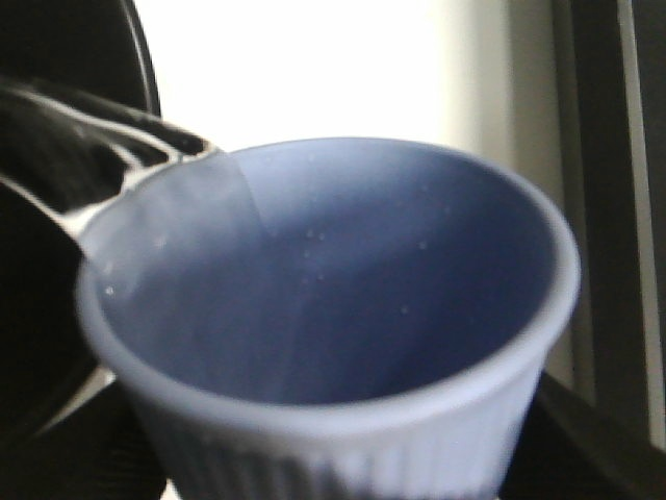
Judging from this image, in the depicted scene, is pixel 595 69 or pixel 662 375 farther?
pixel 595 69

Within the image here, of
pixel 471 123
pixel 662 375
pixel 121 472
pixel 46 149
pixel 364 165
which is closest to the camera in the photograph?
pixel 121 472

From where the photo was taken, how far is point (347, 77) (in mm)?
347

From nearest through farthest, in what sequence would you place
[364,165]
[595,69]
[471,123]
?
[364,165], [595,69], [471,123]

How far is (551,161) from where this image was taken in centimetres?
31.7

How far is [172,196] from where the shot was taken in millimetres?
109

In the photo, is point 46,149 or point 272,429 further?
point 46,149

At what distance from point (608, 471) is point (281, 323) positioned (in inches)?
3.38

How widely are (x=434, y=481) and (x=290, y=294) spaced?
0.075 m

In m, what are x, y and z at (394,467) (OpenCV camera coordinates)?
(0.008, 0.028, 0.062)

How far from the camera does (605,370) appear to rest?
0.263 meters

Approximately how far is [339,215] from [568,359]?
23.4 cm

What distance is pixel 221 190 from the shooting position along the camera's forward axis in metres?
0.120

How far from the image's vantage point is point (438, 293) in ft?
0.397

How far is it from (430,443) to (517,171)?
28.7 centimetres

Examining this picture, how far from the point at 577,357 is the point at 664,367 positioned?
50mm

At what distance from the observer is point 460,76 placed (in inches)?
12.98

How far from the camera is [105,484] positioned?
0.076 metres

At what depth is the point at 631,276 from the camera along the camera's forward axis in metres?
0.255

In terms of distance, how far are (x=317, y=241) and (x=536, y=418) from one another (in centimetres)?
6.7

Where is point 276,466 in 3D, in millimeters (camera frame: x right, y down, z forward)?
(-6, 27, 61)

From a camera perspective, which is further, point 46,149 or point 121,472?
point 46,149

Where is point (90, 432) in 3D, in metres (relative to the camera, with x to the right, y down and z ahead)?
(-0.036, 0.029, 0.078)
